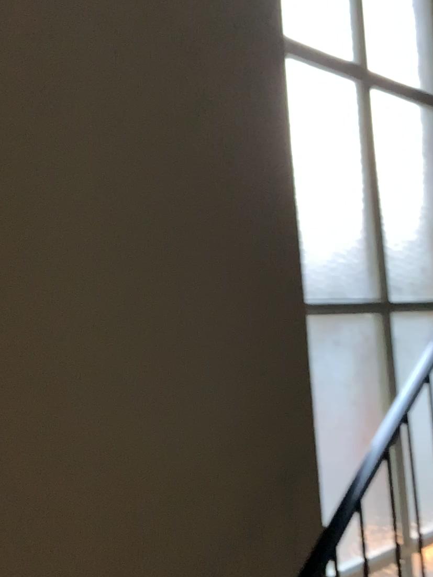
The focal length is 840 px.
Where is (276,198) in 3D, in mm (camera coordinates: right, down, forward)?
(161, -243, 2274)

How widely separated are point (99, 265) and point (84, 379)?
0.78 feet

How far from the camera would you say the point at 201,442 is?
1965 millimetres

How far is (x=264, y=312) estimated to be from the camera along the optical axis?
219cm

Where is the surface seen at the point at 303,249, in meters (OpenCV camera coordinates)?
(0.29, -0.13, 2.80)

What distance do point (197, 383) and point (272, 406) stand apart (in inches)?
11.4

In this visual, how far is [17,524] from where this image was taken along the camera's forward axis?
157 cm

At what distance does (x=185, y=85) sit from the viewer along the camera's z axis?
6.68 ft

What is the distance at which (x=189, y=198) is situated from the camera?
2016mm

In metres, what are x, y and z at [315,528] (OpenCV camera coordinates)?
(0.26, 0.64, 2.24)

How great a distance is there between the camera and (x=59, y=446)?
5.46ft

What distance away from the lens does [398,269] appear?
3.34 meters

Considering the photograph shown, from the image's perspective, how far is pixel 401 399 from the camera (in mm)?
2216

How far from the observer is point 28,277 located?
1.65 m

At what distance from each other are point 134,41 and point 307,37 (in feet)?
4.19
